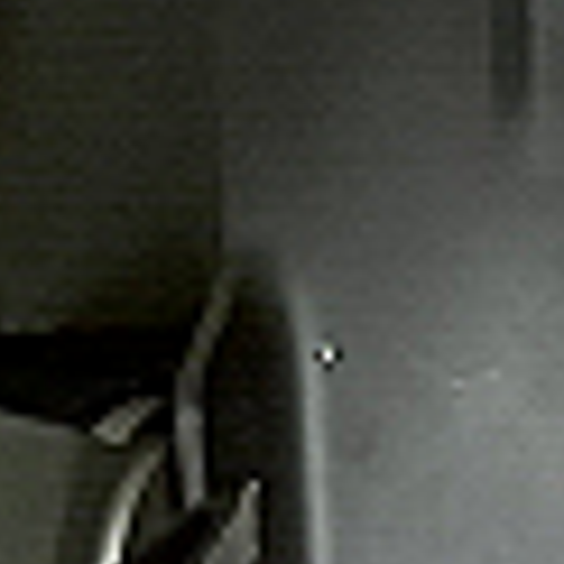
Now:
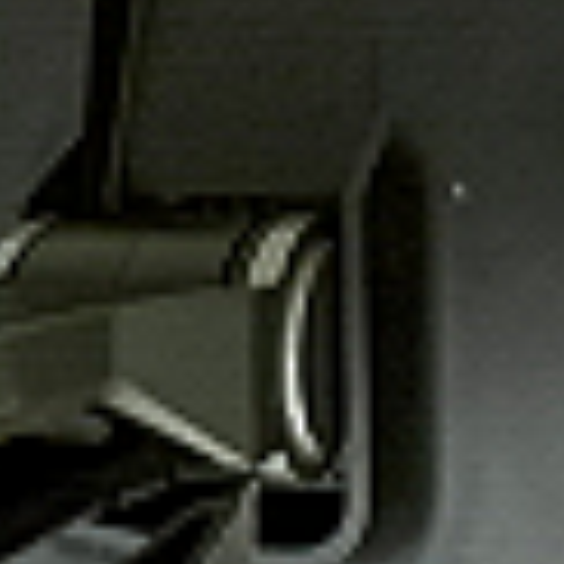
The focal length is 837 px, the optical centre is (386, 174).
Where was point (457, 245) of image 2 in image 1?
[322, 423]
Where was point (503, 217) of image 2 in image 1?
[375, 389]
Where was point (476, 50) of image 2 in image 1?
[335, 181]
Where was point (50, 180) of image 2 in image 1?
out of view
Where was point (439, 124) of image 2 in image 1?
[294, 274]
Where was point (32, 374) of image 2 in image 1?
out of view
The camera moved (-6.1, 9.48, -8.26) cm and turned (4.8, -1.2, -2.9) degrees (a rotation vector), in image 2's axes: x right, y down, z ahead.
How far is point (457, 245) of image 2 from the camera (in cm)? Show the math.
Match in image 1: (322, 423)
Lens distortion: small
Without the rotation = (322, 423) rotated by (-4.8, 1.2, 2.9) degrees = (323, 498)
Disparity in y = 498 − 245 = 253 px
Pixels from centre = 498 − 174 = 324 px
Depth = (focal length × move down − pixels from centre × move ahead) ÷ disparity = (837 × 9.48 − 324 × (-8.26)) ÷ 253 = (7934.76 − (-2676.24)) ÷ 253 = 10611 ÷ 253 = 41.9 cm
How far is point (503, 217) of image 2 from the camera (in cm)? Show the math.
Match in image 1: (375, 389)
Lens distortion: small
Without the rotation = (375, 389) rotated by (-4.8, 1.2, 2.9) degrees = (380, 465)
Disparity in y = 465 − 217 = 248 px
Pixels from centre = 465 − 174 = 291 px
Depth = (focal length × move down − pixels from centre × move ahead) ÷ disparity = (837 × 9.48 − 291 × (-8.26)) ÷ 248 = (7934.76 − (-2403.66)) ÷ 248 = 10338.42 ÷ 248 = 41.7 cm
